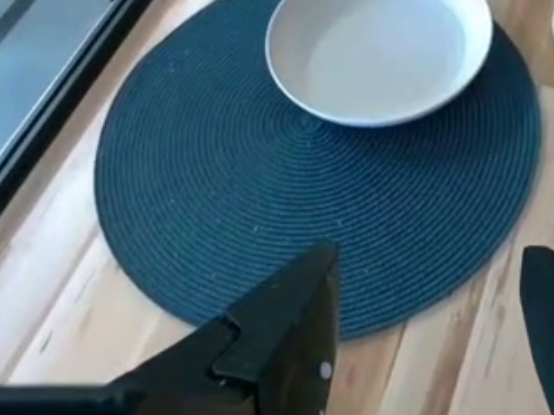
Question: Depth to pixel 347,49, please. Give it in mm. Answer in JSON.
Answer: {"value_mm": 534}

Question: Pixel 354,267: less than 910mm from camera? Answer in JSON.
Answer: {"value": true}

Question: Could you tell me how far apart pixel 347,49 and pixel 188,188 really are (mm)? Answer in JSON.
Answer: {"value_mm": 190}

Question: In terms of distance to the camera, which is greater: pixel 275,350 or pixel 165,67? Answer in JSON.
Answer: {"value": "pixel 165,67"}

Question: what is distance of pixel 188,188 to the camera
Give it in mm. Answer in JSON.
Answer: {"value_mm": 513}

Question: How far into the scene is pixel 332,204, counting from the camera (mm)? Answer in JSON.
Answer: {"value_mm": 469}

